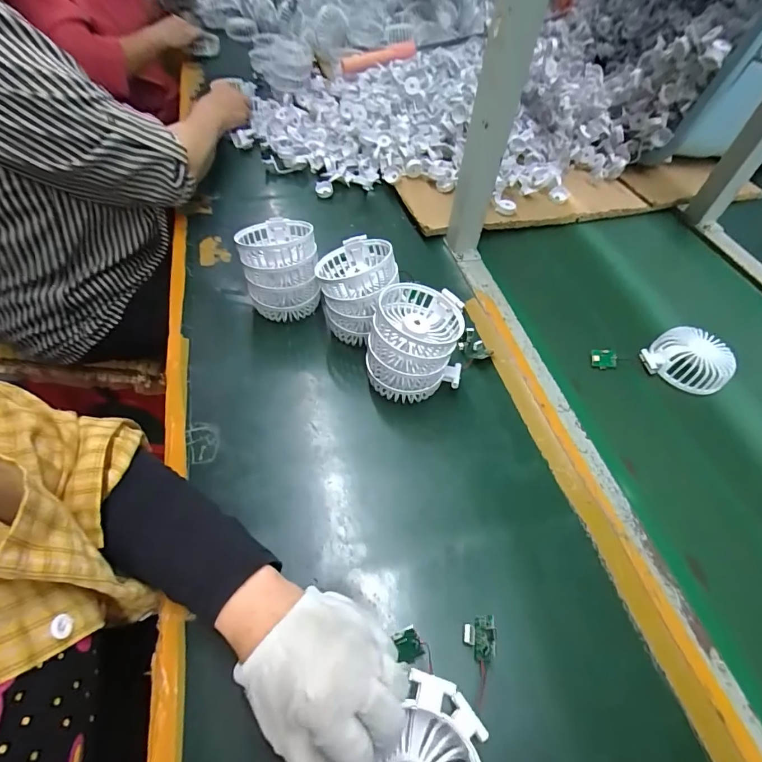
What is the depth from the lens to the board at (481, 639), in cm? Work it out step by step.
Edges: (486, 615), (486, 665)
True size across the view ≈ 4.0 cm
Size in the image = 665 − 615 = 50 px
Focal length ≈ 420 px
Distance = focal length × true size / size in the image = 420 × 4.0 / 50 = 33.6 cm
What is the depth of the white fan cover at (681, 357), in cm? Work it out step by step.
Edges: (640, 359), (736, 360)
True size across the view ≈ 11.6 cm
Size in the image = √((736 − 640)² + (360 − 359)²) = 96 px
Distance = focal length × true size / size in the image = 420 × 11.6 / 96 = 50.8 cm
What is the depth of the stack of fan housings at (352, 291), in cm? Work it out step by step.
Edges: (361, 235), (361, 347)
True size across the view ≈ 13.6 cm
Size in the image = 347 − 235 = 112 px
Distance = focal length × true size / size in the image = 420 × 13.6 / 112 = 51.0 cm
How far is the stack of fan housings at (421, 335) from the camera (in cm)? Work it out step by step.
Edges: (413, 282), (413, 403)
True size across the view ≈ 13.3 cm
Size in the image = 403 − 282 = 121 px
Distance = focal length × true size / size in the image = 420 × 13.3 / 121 = 46.2 cm
